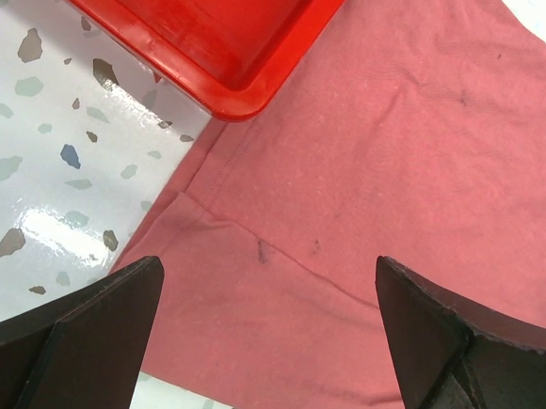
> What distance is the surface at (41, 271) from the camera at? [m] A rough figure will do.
0.23 metres
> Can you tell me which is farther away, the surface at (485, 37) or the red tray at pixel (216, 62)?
the surface at (485, 37)
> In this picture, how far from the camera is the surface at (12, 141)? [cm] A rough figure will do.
22 centimetres
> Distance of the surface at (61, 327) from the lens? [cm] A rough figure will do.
8 centimetres
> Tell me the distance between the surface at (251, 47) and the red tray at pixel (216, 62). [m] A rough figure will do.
0.03 metres
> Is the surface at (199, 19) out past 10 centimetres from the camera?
yes
